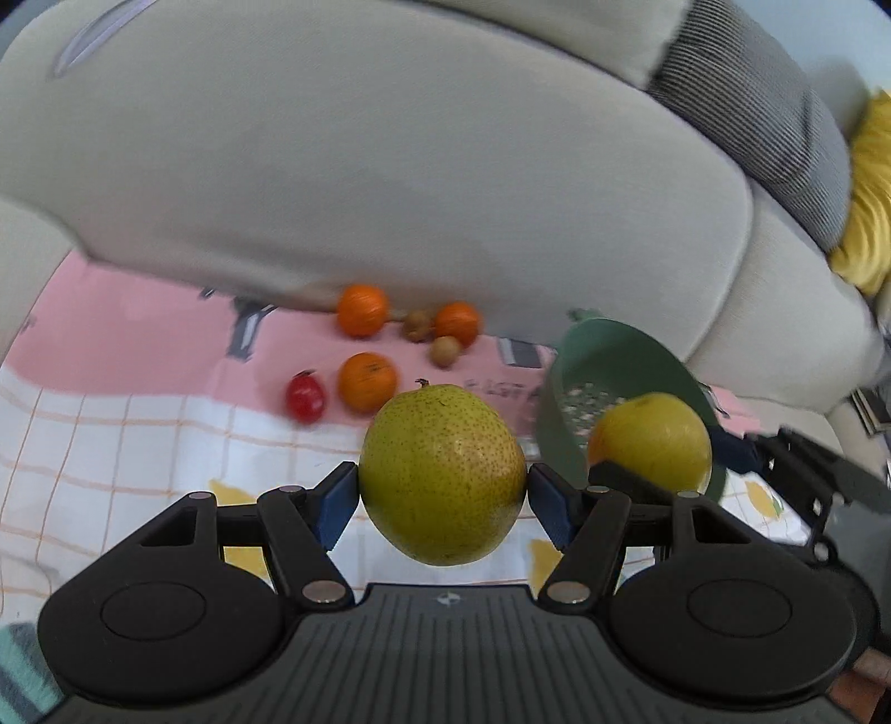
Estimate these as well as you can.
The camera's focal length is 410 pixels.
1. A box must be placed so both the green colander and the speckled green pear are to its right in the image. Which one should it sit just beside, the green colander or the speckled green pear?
the speckled green pear
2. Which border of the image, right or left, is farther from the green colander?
left
